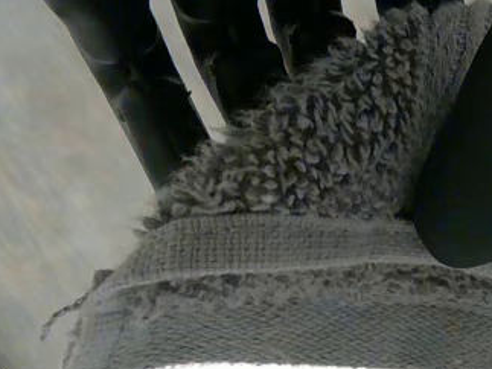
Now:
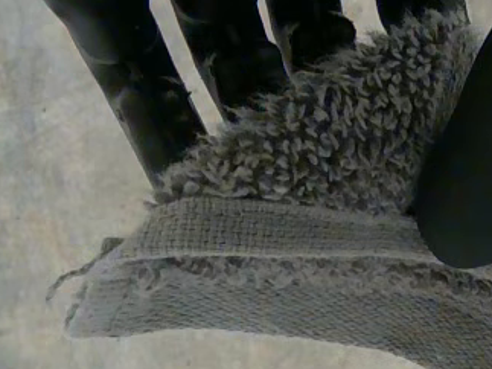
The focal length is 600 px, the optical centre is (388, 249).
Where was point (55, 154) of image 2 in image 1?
out of view
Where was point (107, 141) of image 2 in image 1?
[28, 60]
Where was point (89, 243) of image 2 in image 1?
[41, 170]
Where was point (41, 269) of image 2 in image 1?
[1, 206]
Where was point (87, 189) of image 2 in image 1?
[23, 116]
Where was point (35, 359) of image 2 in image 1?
[23, 295]
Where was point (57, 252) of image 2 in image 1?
[11, 186]
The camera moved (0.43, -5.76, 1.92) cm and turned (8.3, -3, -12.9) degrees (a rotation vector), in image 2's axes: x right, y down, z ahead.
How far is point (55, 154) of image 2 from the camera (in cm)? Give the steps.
Match in image 1: out of view, so can't triangulate
Estimated depth ≈ 58.1 cm
